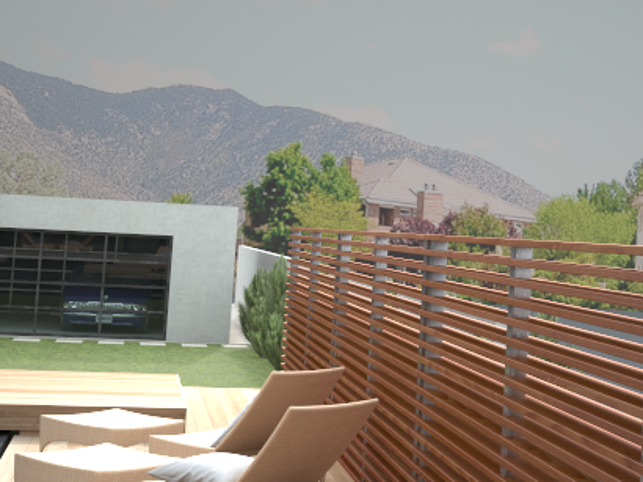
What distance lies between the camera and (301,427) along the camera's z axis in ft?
24.3

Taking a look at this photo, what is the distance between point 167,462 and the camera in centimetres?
872

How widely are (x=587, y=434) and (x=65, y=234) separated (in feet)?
79.9

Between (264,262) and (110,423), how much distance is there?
23.4 meters

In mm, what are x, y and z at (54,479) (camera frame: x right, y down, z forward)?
(-1554, 1383, 8539)

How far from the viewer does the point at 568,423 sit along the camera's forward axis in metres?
5.32

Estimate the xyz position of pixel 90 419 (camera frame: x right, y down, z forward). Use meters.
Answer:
(-1.66, 1.28, 10.48)

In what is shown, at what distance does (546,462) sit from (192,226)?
23.6m

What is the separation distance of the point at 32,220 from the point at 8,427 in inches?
686

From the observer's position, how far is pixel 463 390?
7080 mm

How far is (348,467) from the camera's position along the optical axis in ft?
34.0

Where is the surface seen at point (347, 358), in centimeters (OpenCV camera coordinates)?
(20, 87, 1058)

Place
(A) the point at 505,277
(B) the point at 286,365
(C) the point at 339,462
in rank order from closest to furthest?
(A) the point at 505,277
(C) the point at 339,462
(B) the point at 286,365

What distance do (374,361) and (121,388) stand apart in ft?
12.9

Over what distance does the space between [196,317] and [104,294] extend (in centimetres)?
190

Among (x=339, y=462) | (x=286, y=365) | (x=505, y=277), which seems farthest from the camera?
(x=286, y=365)

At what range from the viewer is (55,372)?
1373cm

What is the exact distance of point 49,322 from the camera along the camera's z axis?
2861 centimetres

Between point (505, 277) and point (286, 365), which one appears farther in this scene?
point (286, 365)

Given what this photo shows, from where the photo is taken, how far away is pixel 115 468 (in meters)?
8.46

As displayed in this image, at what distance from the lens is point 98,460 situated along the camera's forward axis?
8.79m

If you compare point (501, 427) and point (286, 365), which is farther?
point (286, 365)
